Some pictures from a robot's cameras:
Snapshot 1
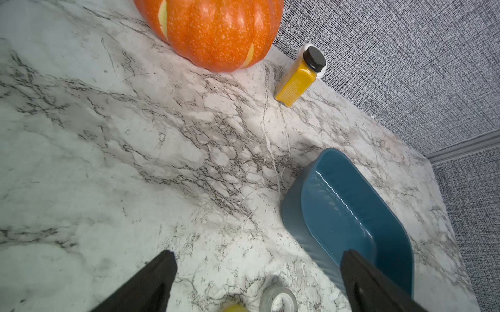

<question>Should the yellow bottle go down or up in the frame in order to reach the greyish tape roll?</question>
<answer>Down.</answer>
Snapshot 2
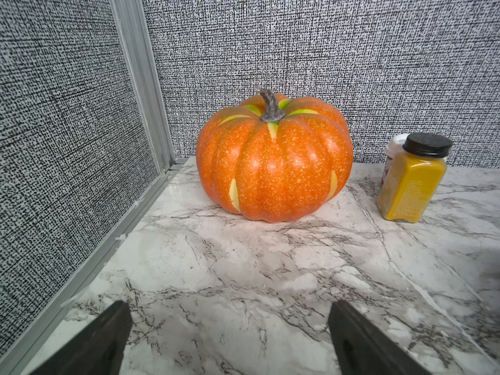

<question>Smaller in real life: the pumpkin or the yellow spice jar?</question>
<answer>The yellow spice jar.</answer>
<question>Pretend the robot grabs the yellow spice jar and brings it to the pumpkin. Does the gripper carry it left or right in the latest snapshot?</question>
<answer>Left.</answer>
